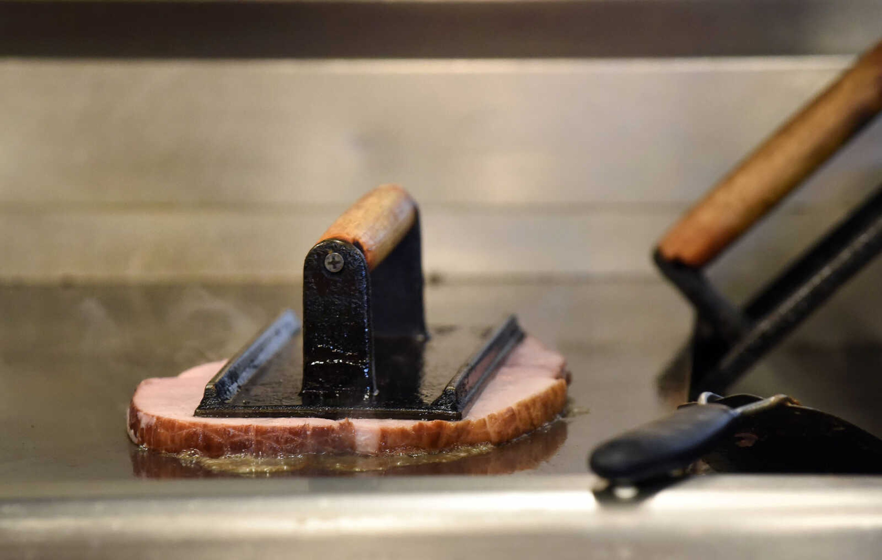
(1) How long is the ham steak, measured along its longest visible side, in cm?
Solution: About 18.4 cm.
(2) Measure how far the ham steak at [484, 422] and the angled wooden handle at [376, 222] are from each other. Use cm.
Solution: Roughly 10.1 cm in a straight line.
(3) Looking at the picture, what's the actual width of the angled wooden handle at [376, 222], in cm?
Solution: Something like 2.6 cm.
